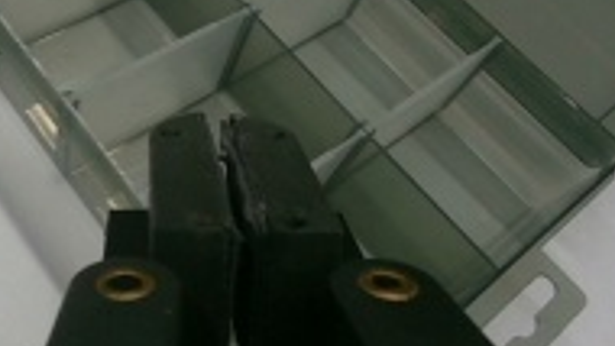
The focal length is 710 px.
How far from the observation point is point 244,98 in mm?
229

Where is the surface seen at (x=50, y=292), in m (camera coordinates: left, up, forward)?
(0.070, -0.033, 0.186)

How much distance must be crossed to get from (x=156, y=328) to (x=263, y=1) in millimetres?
159

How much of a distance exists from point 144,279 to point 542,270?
0.15 metres

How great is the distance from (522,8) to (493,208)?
3.77 inches

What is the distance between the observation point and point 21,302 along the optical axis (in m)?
0.18

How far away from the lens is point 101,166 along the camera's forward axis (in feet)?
0.56

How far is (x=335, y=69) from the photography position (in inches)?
10.13

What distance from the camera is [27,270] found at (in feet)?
0.61

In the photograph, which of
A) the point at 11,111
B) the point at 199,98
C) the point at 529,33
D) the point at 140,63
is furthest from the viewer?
the point at 529,33

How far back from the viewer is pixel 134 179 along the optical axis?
0.21 m

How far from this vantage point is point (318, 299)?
0.255ft

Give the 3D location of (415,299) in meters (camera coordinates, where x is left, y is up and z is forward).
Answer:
(-0.010, -0.012, 0.073)

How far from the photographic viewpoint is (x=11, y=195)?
19.4 cm

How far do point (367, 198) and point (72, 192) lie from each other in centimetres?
8.5

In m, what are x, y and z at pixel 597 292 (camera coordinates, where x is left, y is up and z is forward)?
(-0.090, -0.038, 0.250)

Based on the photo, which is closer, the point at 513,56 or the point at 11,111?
the point at 11,111

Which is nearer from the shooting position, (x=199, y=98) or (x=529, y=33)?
(x=199, y=98)

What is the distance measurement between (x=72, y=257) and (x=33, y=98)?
0.152 feet

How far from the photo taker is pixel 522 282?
0.20 meters

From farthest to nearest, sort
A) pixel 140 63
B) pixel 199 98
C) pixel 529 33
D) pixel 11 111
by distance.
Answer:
pixel 529 33 > pixel 199 98 > pixel 11 111 > pixel 140 63

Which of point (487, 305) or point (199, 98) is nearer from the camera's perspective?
point (487, 305)

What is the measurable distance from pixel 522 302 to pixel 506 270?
0.01m
